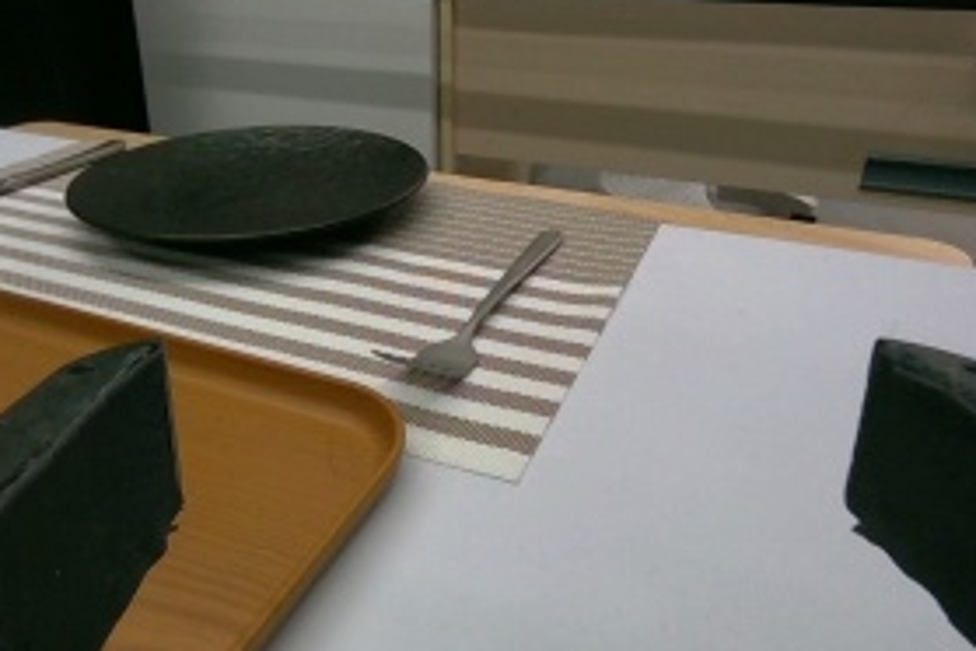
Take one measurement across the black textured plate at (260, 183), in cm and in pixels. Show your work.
Actual size: about 20.1 cm
Opposite edges: (68, 203), (426, 167)
Size in pixels = sqrt((426 - 68)^2 + (203 - 167)^2) = 360 px
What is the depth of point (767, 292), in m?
0.362
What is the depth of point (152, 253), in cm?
40.0
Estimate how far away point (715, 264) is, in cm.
38.8
